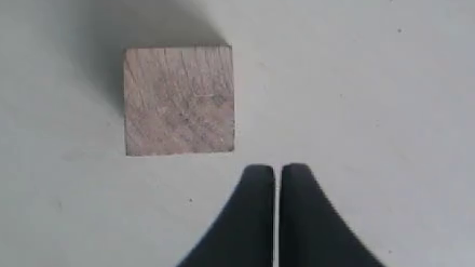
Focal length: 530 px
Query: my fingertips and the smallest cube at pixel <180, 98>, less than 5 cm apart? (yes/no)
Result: No.
